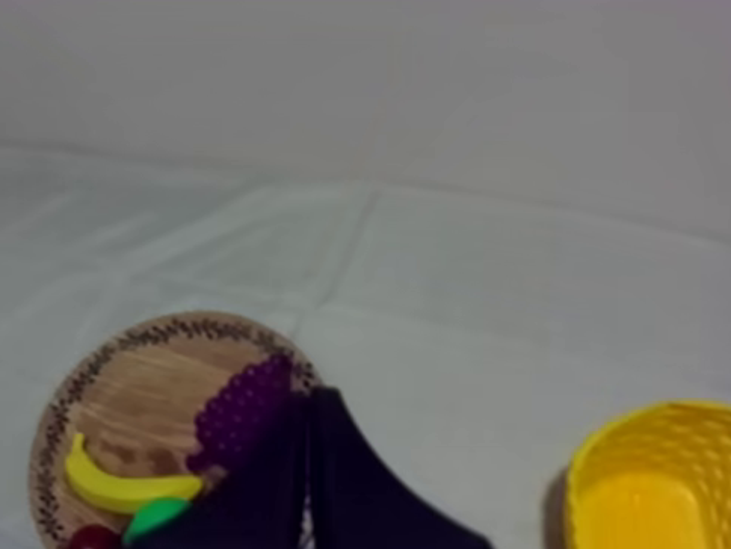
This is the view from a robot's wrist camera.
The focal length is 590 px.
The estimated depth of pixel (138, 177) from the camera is 758 millimetres.
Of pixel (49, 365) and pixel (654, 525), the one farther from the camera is pixel (49, 365).
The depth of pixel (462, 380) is 532 millimetres.
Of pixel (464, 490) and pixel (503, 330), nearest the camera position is pixel (464, 490).
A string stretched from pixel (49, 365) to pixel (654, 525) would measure 626 millimetres.
